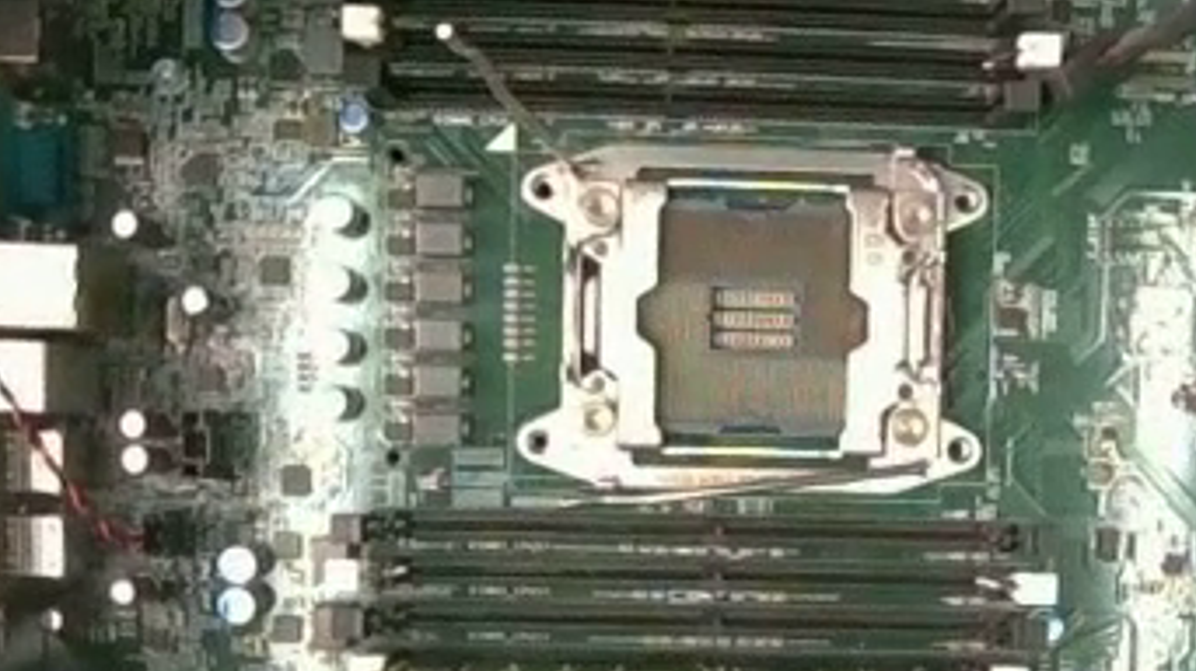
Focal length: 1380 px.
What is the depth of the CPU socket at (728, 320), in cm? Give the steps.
Actual size: about 8.4 cm
Endpoints: (566, 318), (944, 323)
Apparent size = sqrt((944 - 566)^2 + (323 - 318)^2) = 378 px
Depth = focal length * actual size / apparent size = 1380 * 8.4 / 378 = 30.7 cm
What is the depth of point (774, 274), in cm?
30.6
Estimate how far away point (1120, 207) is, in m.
0.31
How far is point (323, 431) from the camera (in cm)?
30.6
